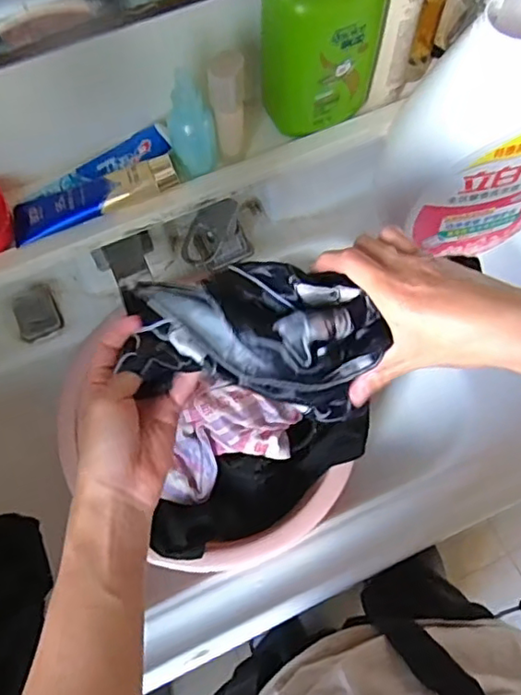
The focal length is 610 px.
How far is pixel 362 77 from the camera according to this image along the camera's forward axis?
1.859ft

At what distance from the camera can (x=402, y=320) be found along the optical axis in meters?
0.380

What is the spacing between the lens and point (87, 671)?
1.113 ft

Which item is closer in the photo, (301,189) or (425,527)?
(425,527)

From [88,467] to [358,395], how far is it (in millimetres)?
179

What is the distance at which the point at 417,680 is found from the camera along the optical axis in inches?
16.96

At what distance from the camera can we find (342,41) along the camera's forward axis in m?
0.506

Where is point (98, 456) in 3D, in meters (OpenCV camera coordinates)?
(-0.102, 0.069, 0.384)

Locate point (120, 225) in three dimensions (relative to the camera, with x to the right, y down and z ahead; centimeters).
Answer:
(-13.2, -11.6, 56.9)

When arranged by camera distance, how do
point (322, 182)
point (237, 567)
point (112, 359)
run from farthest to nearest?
point (322, 182)
point (237, 567)
point (112, 359)

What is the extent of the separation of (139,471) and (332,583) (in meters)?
0.304

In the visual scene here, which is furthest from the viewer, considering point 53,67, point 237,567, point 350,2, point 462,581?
point 462,581

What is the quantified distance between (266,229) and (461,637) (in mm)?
482

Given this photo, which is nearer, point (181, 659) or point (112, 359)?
point (112, 359)

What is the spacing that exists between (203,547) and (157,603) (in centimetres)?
6.5

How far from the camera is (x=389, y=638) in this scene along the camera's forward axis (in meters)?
0.482

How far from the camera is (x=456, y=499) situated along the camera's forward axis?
0.605m

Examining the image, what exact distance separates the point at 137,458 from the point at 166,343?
0.255 ft

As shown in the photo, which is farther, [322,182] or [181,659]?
[322,182]

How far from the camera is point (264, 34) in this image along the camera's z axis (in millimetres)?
530

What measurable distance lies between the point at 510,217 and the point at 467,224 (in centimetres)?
5.3

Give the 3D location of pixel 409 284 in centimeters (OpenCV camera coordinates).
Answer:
(9.3, -3.9, 37.4)

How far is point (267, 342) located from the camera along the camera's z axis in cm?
38.9
